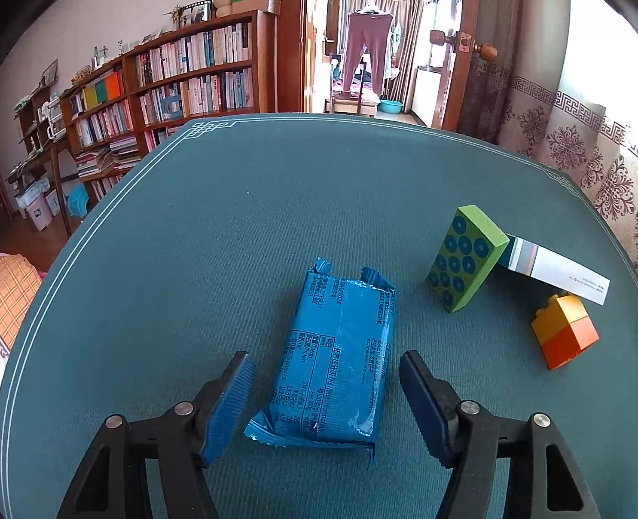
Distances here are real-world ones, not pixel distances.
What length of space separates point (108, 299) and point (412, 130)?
1.417ft

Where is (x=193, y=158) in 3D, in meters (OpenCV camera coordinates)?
(-0.156, -0.128, 0.286)

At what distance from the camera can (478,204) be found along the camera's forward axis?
0.755ft

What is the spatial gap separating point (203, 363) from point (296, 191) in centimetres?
16.0

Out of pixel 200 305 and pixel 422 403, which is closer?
pixel 422 403

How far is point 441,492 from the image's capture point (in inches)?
2.96

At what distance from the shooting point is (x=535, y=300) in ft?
0.493

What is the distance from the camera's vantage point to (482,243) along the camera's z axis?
108 mm

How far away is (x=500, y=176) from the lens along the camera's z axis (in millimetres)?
284

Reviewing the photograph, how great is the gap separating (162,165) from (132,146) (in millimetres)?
1468

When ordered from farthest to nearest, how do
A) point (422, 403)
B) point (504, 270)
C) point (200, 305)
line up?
point (504, 270)
point (200, 305)
point (422, 403)

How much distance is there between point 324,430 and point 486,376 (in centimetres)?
9.7

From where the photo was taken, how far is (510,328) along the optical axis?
13.5 cm

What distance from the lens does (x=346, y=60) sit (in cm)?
205.1

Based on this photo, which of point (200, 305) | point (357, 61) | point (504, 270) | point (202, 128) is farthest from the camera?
point (357, 61)

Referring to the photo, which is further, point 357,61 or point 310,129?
point 357,61

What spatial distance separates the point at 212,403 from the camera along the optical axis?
0.072m

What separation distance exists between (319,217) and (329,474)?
170 mm

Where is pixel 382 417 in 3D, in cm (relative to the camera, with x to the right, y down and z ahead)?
(2.9, 7.3, 10.5)

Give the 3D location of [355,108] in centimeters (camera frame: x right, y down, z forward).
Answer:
(42.1, -185.4, 283.0)

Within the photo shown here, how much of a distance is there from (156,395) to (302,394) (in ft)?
0.273

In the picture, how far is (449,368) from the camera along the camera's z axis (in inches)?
4.75
